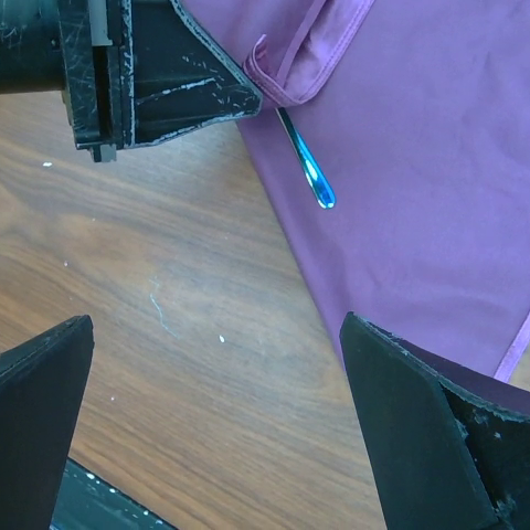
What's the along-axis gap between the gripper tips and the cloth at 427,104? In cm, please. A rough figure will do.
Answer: 19
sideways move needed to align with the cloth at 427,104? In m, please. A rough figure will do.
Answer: right: 0.14
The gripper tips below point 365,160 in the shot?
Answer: yes
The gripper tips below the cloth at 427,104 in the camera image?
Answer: yes
